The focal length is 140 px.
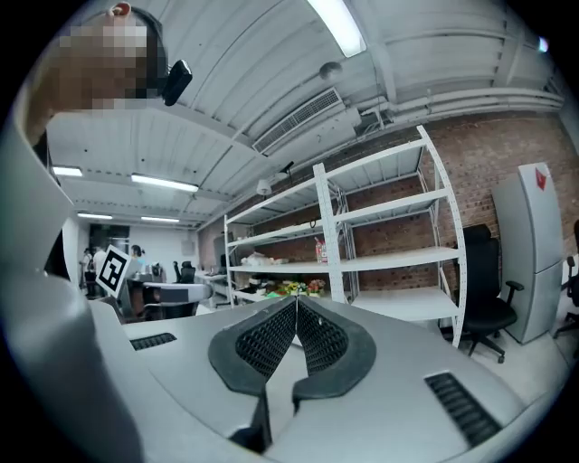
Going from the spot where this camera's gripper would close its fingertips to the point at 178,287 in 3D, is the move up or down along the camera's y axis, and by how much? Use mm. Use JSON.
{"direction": "down", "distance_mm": 28}

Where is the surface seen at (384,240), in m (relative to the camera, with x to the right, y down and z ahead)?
(1.059, 0.108, 1.429)

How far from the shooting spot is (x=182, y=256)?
522.9 cm

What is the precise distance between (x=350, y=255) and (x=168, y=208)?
562.8 centimetres

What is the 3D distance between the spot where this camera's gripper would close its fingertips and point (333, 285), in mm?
1143

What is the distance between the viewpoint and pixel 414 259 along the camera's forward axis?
2.472 ft

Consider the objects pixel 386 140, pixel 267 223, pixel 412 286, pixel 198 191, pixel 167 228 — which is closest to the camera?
pixel 412 286

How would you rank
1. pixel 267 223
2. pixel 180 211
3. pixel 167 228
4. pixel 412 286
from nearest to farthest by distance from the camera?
pixel 412 286 < pixel 267 223 < pixel 180 211 < pixel 167 228

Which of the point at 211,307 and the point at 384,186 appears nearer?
the point at 384,186

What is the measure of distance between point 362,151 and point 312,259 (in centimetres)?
171.5

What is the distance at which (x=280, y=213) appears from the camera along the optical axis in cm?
238.1

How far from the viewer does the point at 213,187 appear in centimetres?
308.2

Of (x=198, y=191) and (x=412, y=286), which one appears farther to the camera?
(x=198, y=191)

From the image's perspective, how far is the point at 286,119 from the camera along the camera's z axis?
1.348 meters

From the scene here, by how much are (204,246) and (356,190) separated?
6015 mm

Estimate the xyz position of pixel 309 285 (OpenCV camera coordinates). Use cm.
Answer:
(19.0, 64.7, 154.7)

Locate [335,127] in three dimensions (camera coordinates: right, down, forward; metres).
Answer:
(0.499, -1.258, 1.375)

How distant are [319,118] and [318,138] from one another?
10.70 inches

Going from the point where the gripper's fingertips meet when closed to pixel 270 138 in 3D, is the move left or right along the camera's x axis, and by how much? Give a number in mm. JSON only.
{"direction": "left", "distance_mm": 294}

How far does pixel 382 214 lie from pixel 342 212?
0.488m

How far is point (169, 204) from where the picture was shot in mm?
3508

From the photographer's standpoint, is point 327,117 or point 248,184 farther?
point 248,184

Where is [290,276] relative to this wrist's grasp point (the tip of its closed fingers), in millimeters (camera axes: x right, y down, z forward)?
(-41, 690, 2054)

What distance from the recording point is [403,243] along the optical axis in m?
1.286

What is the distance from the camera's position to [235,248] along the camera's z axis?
8.533ft

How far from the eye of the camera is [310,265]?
4.523 feet

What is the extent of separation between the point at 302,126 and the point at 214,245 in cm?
345.3
